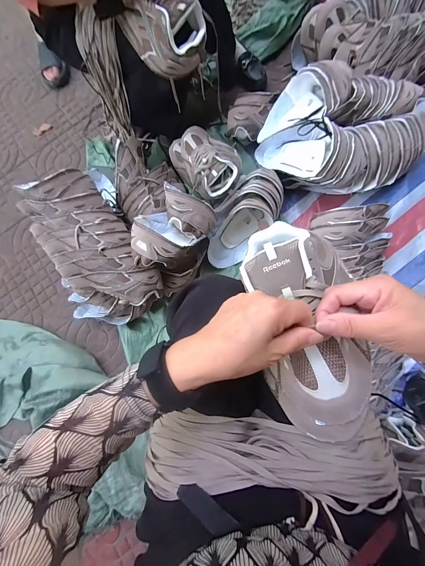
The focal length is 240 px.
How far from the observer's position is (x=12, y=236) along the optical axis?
980 millimetres

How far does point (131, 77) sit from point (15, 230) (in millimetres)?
743

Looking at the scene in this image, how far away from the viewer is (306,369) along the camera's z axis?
27.6 centimetres

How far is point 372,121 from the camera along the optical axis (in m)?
0.704

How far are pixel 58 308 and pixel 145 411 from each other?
88.6cm

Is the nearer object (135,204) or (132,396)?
(132,396)

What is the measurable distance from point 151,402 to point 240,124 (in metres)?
0.893

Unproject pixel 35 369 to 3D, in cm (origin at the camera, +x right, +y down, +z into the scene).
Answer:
(-56.9, 28.0, 76.8)

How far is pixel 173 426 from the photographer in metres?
0.326

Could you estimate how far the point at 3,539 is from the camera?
0.537 ft

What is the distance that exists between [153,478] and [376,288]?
364 millimetres

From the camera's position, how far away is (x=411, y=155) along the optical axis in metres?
0.730

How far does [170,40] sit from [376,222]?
69.3 cm

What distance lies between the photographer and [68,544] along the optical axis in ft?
0.571

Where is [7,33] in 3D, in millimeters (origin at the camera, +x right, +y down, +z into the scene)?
(-948, -1155, 1104)

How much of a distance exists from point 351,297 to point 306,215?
2.239ft

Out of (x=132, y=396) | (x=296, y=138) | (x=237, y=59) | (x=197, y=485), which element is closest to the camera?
(x=132, y=396)

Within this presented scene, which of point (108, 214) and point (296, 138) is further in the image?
point (296, 138)

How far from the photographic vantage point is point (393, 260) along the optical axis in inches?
30.94

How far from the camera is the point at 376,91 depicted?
71.0cm

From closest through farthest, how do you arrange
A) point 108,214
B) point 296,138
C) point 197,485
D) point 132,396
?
point 132,396, point 197,485, point 108,214, point 296,138

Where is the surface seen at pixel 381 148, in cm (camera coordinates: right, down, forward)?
(49.2, -39.0, 69.5)
